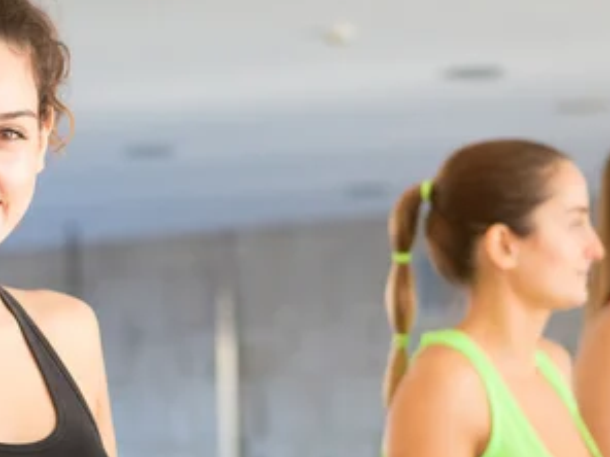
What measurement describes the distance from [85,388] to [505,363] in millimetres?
703

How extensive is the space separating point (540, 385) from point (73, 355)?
2.53 ft

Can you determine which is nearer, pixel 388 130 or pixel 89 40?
pixel 89 40

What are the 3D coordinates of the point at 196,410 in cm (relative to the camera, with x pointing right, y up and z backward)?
(-59, -100, -992)

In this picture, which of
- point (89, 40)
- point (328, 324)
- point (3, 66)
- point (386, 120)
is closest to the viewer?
point (3, 66)

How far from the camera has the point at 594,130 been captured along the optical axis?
665cm

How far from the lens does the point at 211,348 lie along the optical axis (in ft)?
32.6

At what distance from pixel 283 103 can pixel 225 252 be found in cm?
426

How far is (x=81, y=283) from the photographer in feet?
33.3

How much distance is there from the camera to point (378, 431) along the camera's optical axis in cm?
941

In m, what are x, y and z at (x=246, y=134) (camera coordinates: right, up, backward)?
(-0.21, 0.33, -6.40)

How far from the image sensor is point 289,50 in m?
4.92

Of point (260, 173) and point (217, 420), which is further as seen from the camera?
point (217, 420)

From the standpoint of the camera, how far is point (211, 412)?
390 inches

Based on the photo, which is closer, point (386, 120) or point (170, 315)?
point (386, 120)

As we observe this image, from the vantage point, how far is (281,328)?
980cm

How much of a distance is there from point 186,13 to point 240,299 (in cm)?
558

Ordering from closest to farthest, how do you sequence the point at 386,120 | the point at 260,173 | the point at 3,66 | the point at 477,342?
the point at 3,66 → the point at 477,342 → the point at 386,120 → the point at 260,173

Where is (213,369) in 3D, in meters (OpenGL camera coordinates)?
(-0.50, -0.78, -9.92)

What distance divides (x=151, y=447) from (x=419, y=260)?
2130 mm

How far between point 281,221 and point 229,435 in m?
1.21

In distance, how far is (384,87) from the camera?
5.53 meters

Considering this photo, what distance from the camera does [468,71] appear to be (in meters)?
5.34
